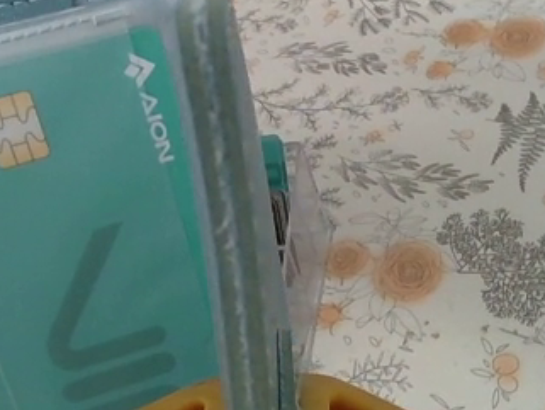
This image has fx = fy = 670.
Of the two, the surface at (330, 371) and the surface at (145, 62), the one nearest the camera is the surface at (145, 62).
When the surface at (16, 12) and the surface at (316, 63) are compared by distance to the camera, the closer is the surface at (16, 12).
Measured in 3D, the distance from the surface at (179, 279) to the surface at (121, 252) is 0.5 in.
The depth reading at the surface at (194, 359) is 5.0 in.
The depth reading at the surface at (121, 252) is 4.7 in.
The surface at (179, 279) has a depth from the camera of 4.8 in.
